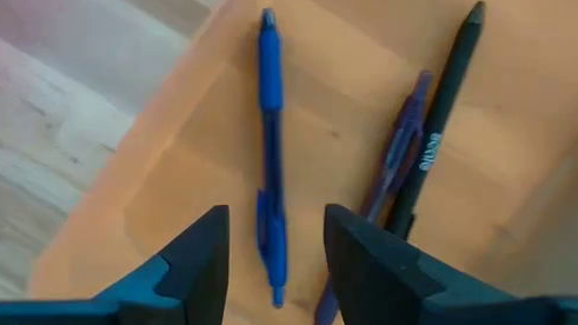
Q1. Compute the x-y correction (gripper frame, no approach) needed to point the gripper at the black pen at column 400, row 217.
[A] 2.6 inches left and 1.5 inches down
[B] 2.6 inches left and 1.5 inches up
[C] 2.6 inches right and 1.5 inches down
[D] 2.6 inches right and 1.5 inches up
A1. C

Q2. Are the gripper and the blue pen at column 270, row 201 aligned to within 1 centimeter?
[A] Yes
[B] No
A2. B

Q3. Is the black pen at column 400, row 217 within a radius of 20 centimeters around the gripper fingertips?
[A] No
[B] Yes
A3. B

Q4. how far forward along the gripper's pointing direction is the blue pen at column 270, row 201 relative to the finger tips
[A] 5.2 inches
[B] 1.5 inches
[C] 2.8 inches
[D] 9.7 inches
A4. C

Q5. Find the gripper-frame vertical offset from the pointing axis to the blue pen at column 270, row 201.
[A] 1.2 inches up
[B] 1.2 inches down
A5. B

